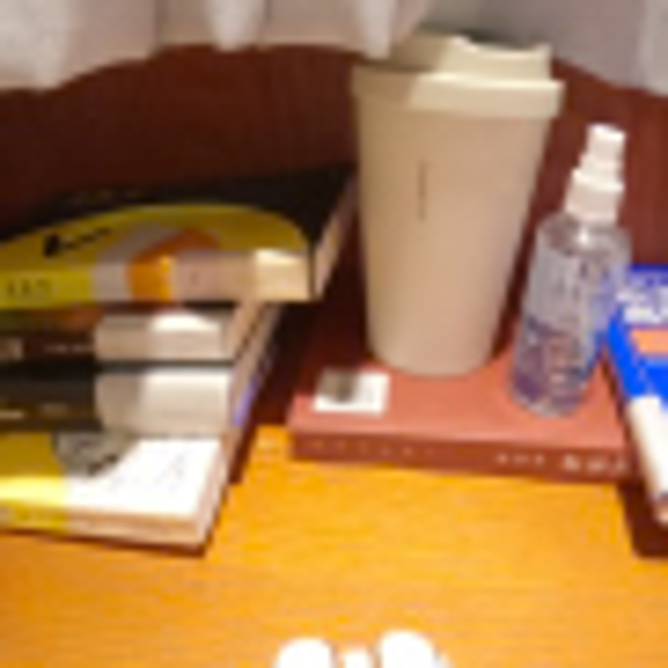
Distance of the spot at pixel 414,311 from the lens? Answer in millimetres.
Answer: 253
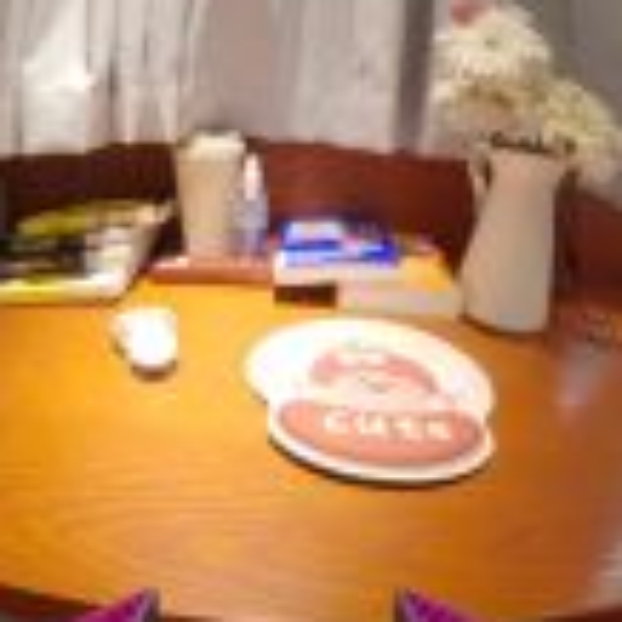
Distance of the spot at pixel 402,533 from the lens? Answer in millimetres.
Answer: 263
